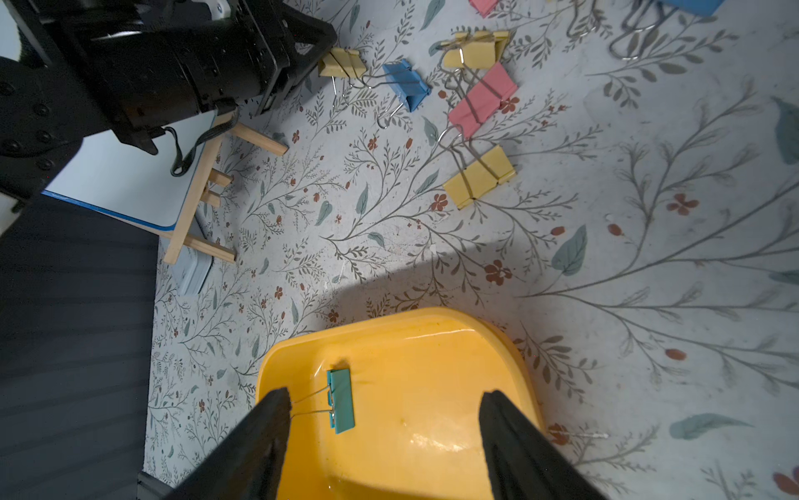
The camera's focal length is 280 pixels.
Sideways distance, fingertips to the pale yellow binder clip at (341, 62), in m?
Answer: Left: 0.053 metres
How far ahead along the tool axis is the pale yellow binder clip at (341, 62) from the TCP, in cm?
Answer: About 29.8 centimetres
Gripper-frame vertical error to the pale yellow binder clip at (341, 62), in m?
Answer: Up: 0.117 metres
